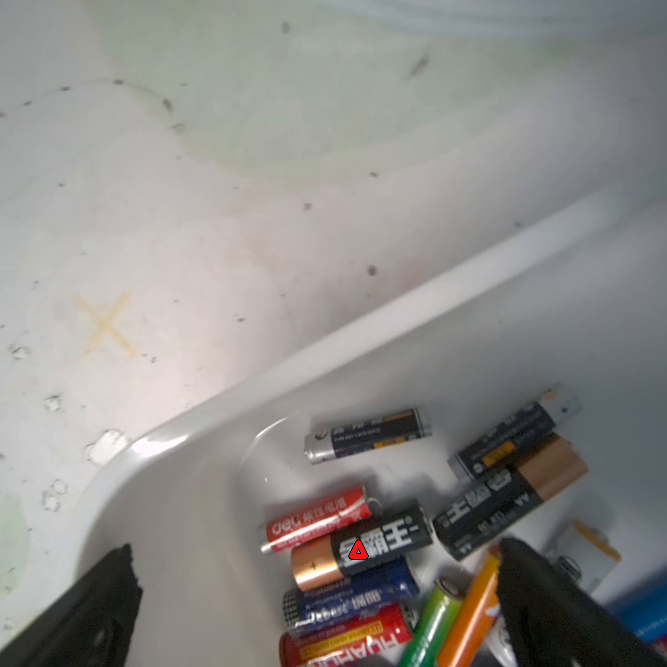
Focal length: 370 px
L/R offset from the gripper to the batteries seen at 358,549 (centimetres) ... right by 1.8
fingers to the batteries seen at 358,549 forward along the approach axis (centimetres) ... 2.3
